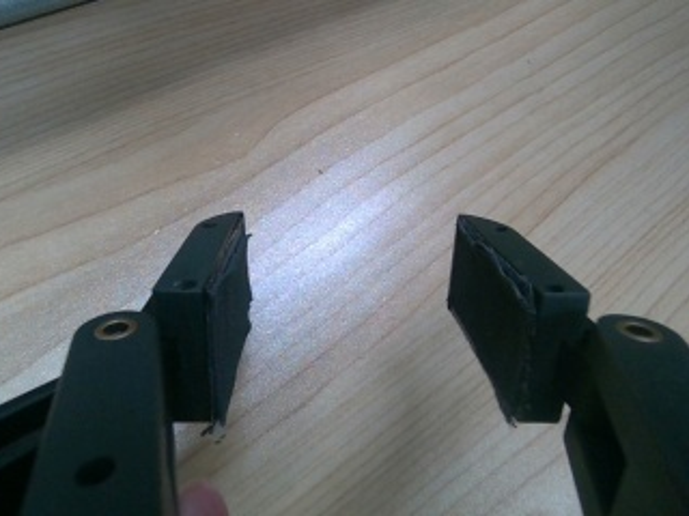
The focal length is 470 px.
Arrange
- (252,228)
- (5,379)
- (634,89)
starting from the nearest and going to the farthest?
1. (5,379)
2. (252,228)
3. (634,89)

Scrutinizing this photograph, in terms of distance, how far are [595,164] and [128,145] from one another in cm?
15.6

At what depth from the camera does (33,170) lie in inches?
4.74

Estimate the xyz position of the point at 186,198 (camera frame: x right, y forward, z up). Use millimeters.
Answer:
(-44, 127, 16)

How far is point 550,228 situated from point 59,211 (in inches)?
5.68

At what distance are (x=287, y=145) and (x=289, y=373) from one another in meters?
0.069

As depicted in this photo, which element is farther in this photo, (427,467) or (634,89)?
(634,89)

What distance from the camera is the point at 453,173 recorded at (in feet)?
0.502

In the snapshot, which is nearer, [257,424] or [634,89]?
[257,424]

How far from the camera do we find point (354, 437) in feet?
0.367

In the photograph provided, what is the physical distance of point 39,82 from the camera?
0.132 m

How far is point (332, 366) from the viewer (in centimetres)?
11.8

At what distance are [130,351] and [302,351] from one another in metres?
0.056

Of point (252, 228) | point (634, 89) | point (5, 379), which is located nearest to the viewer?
point (5, 379)

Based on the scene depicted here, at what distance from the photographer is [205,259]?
0.083 m

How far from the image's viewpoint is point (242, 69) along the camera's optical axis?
0.151 meters

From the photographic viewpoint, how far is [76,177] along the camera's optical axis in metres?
0.122

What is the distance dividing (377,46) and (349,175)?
0.195ft

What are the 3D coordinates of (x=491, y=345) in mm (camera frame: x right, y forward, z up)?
(27, 88, -16)

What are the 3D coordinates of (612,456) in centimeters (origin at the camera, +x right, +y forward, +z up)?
(3.6, 6.5, -2.7)

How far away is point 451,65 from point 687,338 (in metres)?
0.119

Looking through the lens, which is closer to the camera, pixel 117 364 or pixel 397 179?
pixel 117 364

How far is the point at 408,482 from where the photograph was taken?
0.110 m
